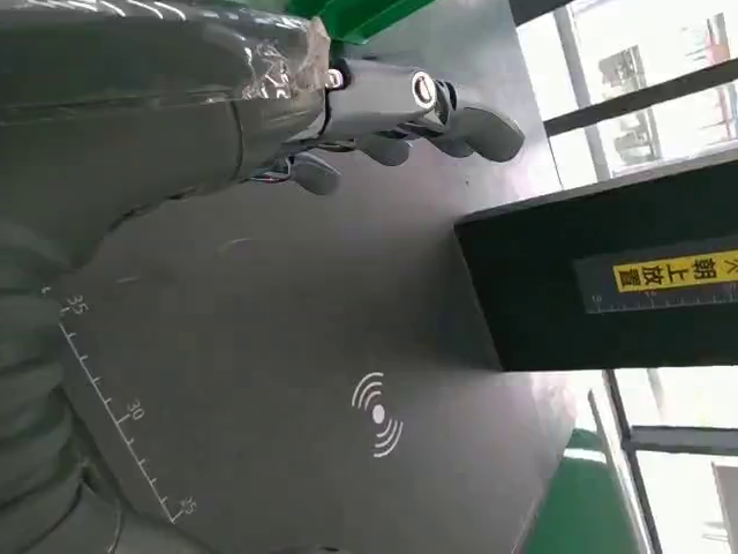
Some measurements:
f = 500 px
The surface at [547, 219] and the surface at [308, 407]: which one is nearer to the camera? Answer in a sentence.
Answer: Of the surface at [547, 219] and the surface at [308, 407], the shallower in depth is the surface at [308, 407].
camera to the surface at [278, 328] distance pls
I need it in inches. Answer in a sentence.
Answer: The surface at [278, 328] appears at a camera distance of 10.0 inches.
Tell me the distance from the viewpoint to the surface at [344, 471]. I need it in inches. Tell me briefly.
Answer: The surface at [344, 471] sits 10.9 inches from the camera.
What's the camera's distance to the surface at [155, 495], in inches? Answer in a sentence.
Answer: The surface at [155, 495] has a depth from the camera of 7.7 inches.
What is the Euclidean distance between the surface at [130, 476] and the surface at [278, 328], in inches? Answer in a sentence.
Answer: The surface at [130, 476] and the surface at [278, 328] sit about 3.6 inches from each other.
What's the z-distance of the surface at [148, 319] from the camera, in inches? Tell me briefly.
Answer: The surface at [148, 319] sits 8.0 inches from the camera.
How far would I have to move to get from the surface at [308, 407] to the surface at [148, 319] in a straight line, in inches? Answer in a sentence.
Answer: The distance from the surface at [308, 407] to the surface at [148, 319] is 3.9 inches.
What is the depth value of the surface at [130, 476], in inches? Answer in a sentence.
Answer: In camera coordinates, the surface at [130, 476] has a depth of 7.5 inches.
